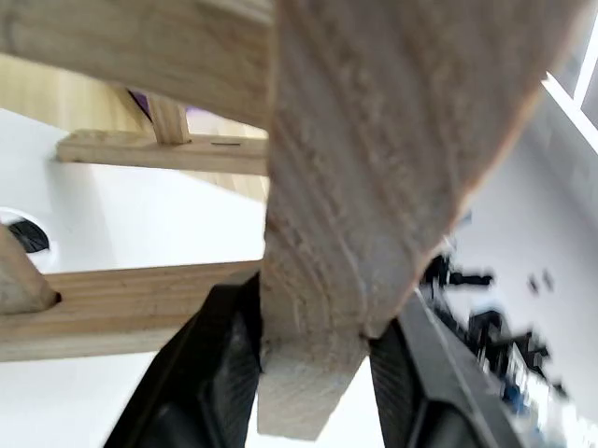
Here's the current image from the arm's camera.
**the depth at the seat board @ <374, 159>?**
4.4cm

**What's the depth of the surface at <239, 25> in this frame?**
6.0cm

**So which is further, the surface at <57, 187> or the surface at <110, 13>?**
The surface at <57, 187>

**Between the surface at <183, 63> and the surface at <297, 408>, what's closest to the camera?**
The surface at <183, 63>

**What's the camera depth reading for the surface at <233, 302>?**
6.5cm

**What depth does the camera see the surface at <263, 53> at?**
6.2cm

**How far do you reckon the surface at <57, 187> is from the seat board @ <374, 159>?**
30.7cm

